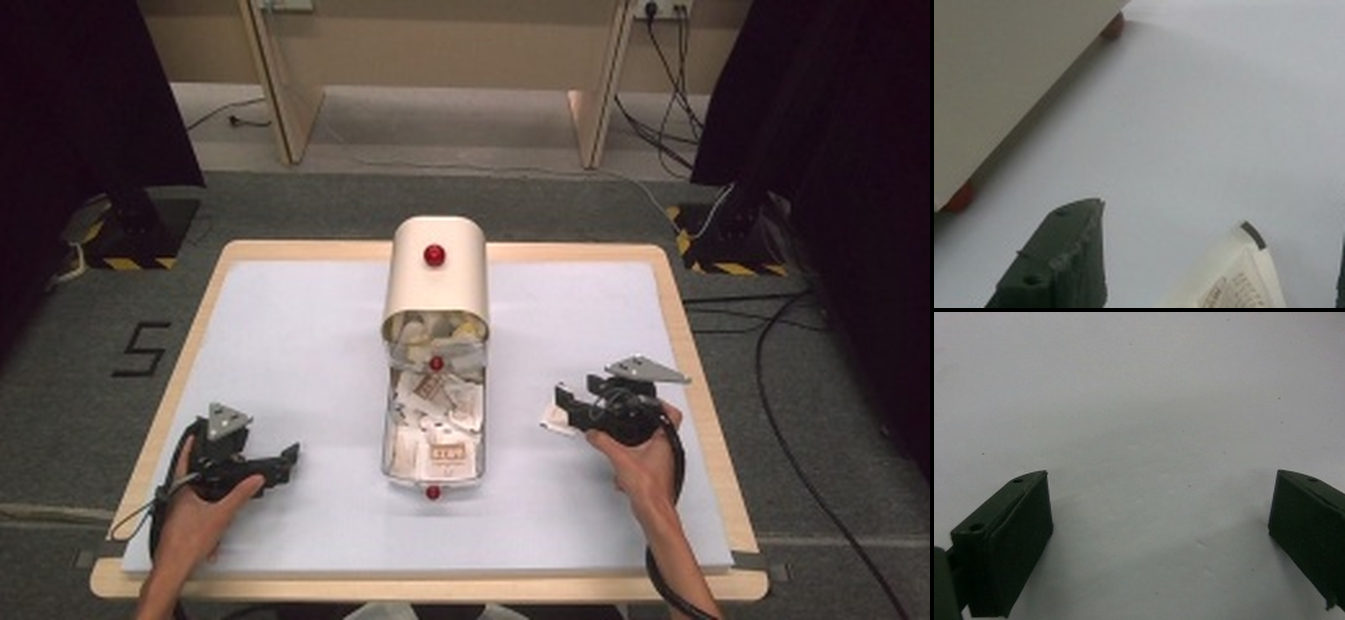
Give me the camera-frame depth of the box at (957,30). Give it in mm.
174 millimetres.
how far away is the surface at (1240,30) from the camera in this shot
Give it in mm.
250 millimetres.
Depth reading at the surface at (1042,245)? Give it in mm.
82 millimetres.
